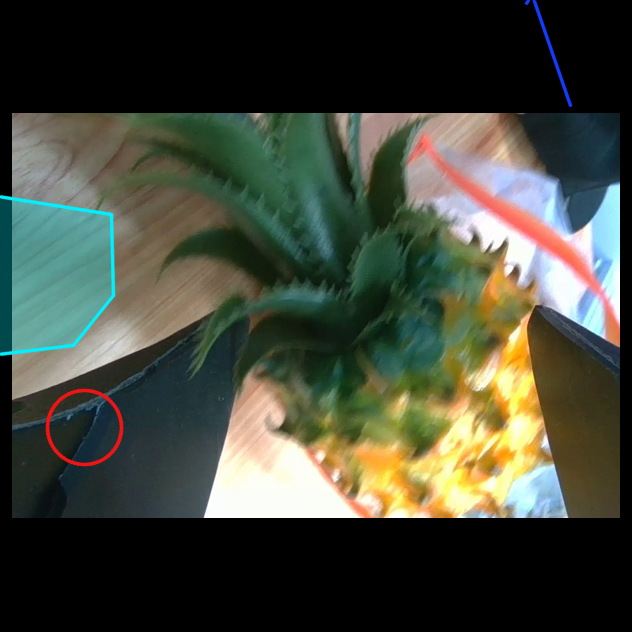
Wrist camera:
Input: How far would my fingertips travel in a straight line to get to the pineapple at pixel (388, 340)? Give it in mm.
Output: That's about 20 millimeters.
